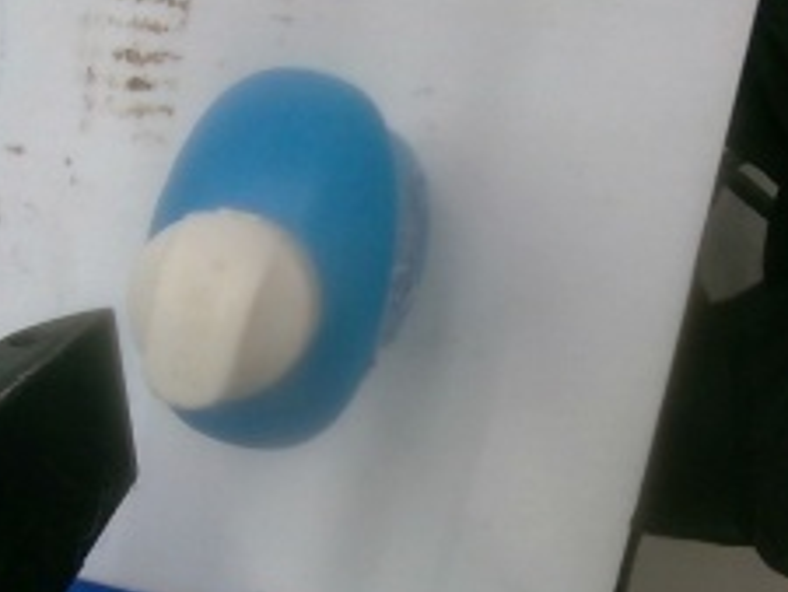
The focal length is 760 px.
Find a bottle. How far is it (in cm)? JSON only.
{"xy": [278, 260], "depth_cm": 13.0}
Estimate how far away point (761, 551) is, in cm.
45.2
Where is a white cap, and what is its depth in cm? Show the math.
Position in the image: (222, 292)
Endpoints: (203, 211), (246, 395)
Apparent size = sqrt((246 - 203)**2 + (395 - 211)**2) = 189 px
True size ~ 3.3 cm
Distance from the camera = focal length * true size / apparent size = 760 * 3.3 / 189 = 13.3 cm
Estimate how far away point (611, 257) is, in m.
0.313
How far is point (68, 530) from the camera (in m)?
0.083
